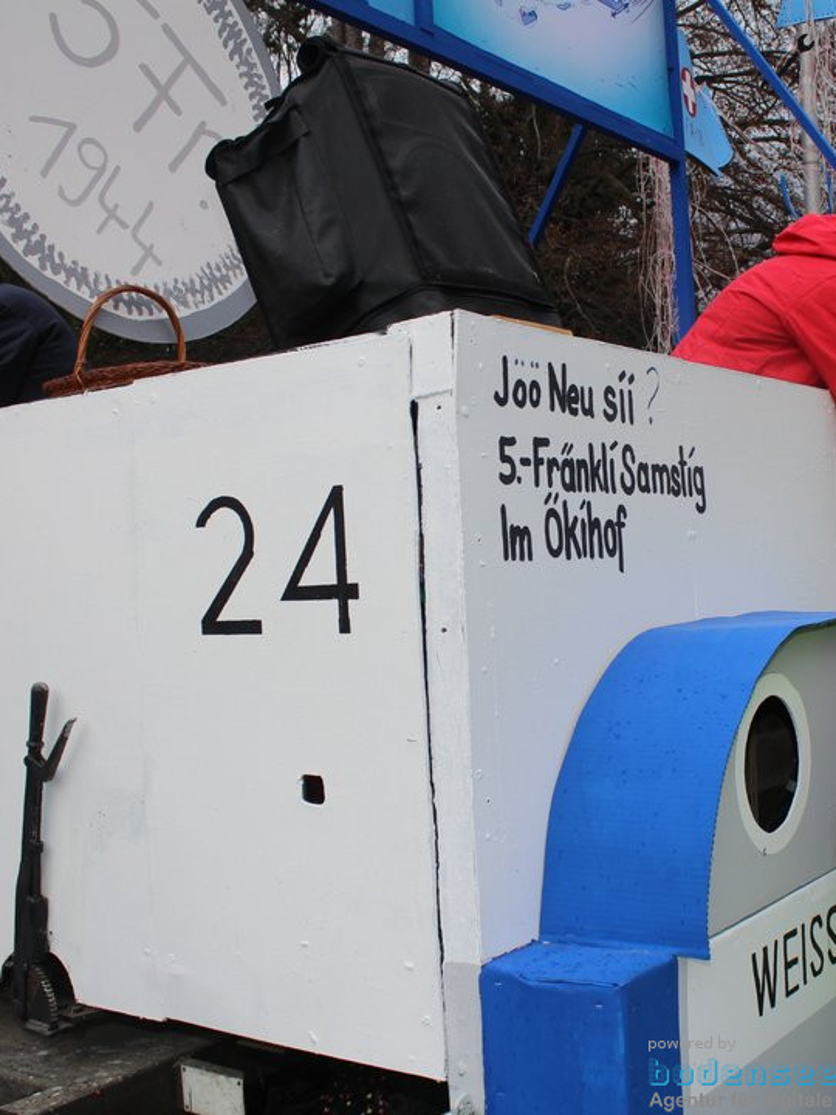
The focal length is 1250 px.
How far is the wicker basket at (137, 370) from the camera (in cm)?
234.8
